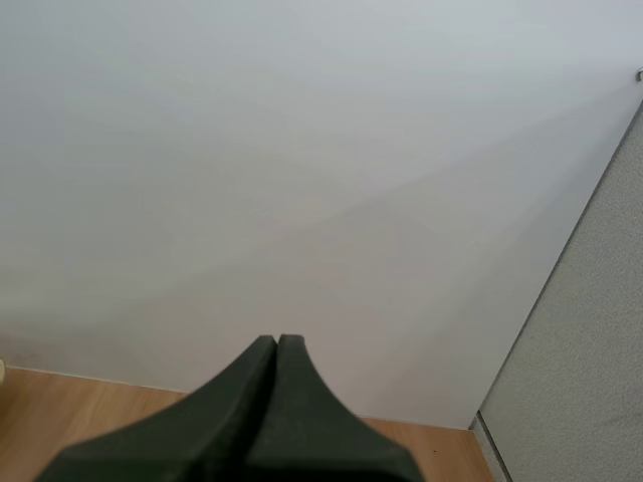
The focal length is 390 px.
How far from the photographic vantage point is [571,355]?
0.538 meters

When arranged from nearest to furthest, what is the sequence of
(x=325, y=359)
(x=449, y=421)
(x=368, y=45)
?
(x=368, y=45) → (x=325, y=359) → (x=449, y=421)

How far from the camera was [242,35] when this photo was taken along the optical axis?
433 millimetres

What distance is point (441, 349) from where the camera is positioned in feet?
2.131

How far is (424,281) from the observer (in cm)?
58.9

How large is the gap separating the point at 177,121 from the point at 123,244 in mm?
196

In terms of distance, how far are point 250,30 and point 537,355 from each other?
0.609 meters

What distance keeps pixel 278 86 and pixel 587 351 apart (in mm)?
524

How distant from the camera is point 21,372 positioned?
64.0 cm

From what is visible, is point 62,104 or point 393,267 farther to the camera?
point 393,267

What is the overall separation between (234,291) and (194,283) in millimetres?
60

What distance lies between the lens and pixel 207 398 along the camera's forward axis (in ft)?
0.238

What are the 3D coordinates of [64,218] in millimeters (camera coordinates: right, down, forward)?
(-351, -36, 522)

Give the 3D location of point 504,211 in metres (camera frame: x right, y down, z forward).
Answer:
(0.254, -0.047, 0.545)

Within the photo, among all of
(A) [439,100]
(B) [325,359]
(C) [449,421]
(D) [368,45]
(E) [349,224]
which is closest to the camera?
(D) [368,45]

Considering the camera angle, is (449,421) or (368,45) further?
(449,421)

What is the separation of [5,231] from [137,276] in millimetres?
180

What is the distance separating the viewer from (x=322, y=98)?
46.7cm

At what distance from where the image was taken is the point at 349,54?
1.466 feet

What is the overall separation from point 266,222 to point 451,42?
1.040 ft

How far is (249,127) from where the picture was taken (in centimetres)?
47.8

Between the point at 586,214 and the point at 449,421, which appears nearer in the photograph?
the point at 586,214

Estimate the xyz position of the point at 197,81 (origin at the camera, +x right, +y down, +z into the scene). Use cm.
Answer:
(-14.8, -19.1, 45.3)
